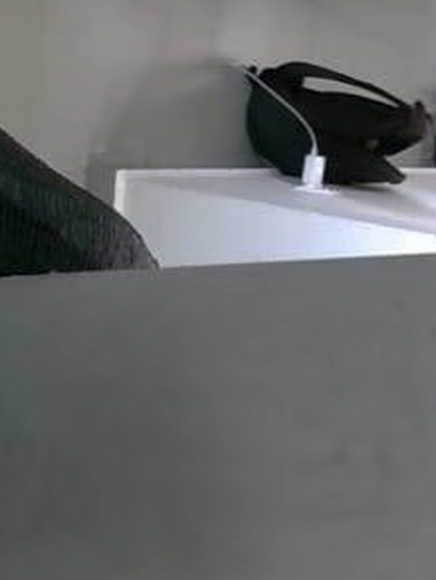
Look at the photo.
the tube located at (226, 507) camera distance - 5.2 cm
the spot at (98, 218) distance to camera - 7.8 cm
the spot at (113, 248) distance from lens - 7.7 cm
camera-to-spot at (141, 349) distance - 5.5 cm
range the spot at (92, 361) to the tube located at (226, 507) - 1.4 cm
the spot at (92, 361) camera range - 5.5 cm
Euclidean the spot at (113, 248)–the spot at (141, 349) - 2.4 cm
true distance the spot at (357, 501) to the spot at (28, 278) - 2.9 cm
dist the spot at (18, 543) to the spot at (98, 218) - 3.5 cm
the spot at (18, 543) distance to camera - 5.2 cm
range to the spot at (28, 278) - 6.1 cm
